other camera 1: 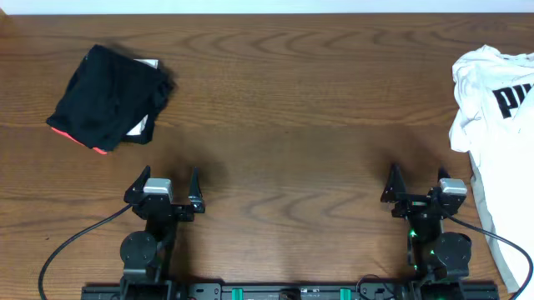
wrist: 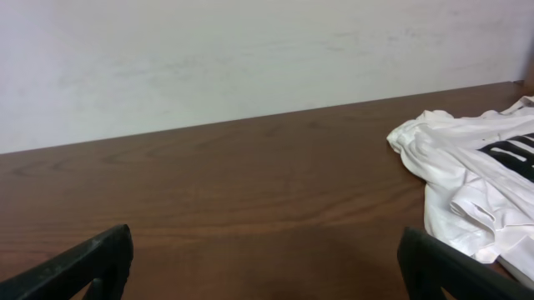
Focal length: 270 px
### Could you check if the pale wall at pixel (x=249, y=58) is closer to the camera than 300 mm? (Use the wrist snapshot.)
No.

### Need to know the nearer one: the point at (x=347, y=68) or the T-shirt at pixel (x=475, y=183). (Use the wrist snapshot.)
T-shirt at pixel (x=475, y=183)

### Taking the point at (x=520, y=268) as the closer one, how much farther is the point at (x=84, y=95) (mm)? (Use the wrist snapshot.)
344

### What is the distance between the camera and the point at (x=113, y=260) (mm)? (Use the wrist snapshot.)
84

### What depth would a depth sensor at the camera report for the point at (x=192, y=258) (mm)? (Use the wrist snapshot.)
303

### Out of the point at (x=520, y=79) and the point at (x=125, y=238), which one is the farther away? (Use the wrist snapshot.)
point at (x=520, y=79)

